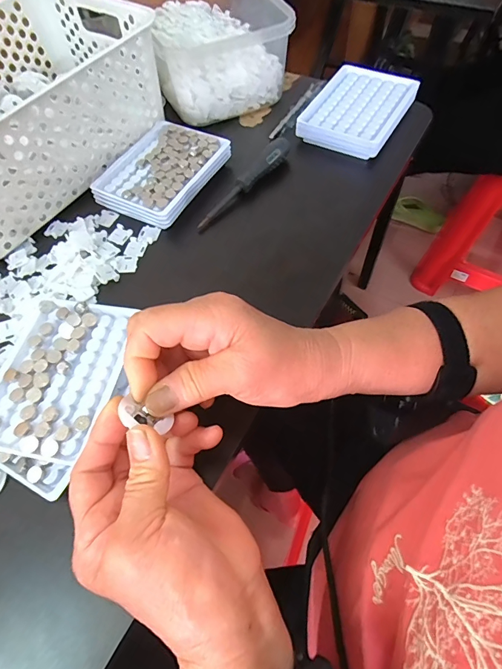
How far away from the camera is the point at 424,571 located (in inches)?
8.51

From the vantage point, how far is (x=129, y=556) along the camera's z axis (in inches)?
7.07

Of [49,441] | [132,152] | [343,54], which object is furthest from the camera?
[343,54]

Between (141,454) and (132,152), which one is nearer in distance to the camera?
(141,454)

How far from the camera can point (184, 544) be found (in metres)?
0.19

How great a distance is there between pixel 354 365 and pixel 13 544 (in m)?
0.26

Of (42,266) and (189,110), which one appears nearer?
(42,266)

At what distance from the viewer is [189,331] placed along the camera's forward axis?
217 millimetres

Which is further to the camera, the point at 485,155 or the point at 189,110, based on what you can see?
the point at 485,155

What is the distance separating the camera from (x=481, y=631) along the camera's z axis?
0.18 metres

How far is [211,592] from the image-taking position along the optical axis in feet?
0.60

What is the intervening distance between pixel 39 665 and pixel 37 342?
0.21 metres

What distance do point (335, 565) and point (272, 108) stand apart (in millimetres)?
516

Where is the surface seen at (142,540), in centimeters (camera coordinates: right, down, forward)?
(-5.2, 9.8, 18.3)

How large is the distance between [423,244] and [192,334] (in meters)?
1.35

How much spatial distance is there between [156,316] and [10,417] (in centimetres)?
16.4

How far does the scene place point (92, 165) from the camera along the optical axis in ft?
1.37

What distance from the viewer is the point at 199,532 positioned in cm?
19.7

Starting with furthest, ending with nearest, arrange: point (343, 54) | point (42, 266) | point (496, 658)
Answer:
1. point (343, 54)
2. point (42, 266)
3. point (496, 658)

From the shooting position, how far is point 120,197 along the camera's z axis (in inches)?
15.31

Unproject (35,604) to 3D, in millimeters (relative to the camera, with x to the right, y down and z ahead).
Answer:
(-135, 169, 240)

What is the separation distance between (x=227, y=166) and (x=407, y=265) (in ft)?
3.41

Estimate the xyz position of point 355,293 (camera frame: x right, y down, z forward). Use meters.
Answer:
(0.327, -0.130, 1.202)
